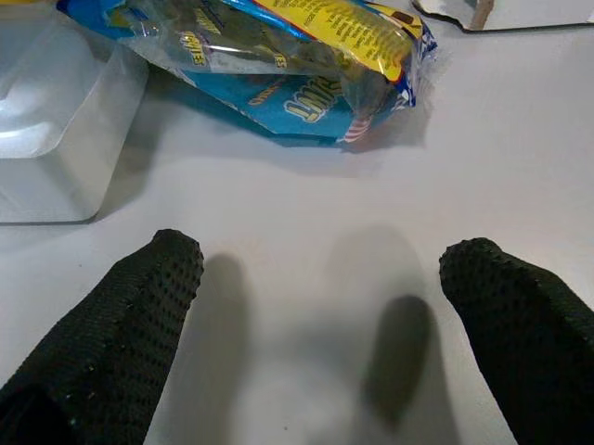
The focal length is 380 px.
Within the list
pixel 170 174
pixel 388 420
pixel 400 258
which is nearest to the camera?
pixel 388 420

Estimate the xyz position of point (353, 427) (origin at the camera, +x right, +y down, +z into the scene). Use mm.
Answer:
(13, 49, 88)

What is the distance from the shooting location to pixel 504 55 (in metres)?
0.189

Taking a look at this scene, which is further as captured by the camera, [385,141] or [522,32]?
[522,32]

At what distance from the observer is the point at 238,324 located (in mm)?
103

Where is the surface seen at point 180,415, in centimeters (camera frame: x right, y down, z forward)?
(-2.8, 4.7, 9.0)

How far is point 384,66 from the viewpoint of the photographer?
0.123m

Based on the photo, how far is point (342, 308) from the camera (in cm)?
10.6

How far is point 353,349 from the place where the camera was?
99 millimetres

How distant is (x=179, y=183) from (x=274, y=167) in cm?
3.5

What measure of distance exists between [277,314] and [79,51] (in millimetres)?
120

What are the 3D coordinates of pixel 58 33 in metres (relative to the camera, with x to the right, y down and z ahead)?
(-0.089, -0.070, 0.141)

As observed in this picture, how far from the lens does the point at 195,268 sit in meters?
0.091

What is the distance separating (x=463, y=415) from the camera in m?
0.089

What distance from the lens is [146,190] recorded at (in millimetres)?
134

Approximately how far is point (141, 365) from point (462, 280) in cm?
7.2

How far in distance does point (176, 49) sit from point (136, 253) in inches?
3.37

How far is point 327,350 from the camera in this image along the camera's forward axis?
0.099 metres

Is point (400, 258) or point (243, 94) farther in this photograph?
point (243, 94)

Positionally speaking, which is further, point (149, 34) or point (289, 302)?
point (149, 34)

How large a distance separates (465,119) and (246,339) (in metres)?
0.126

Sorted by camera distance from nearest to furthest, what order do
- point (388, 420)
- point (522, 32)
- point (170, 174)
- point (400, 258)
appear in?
point (388, 420) → point (400, 258) → point (170, 174) → point (522, 32)

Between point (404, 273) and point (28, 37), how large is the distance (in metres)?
0.158
